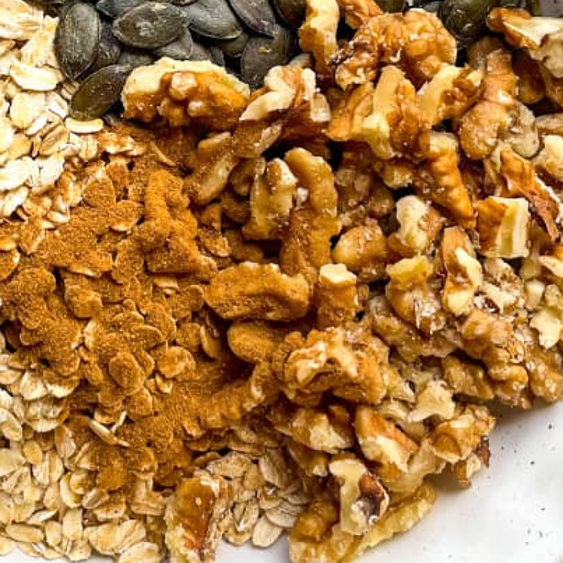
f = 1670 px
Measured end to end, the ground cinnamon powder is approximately 6.8 centimeters.
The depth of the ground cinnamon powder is 31.3 centimeters.
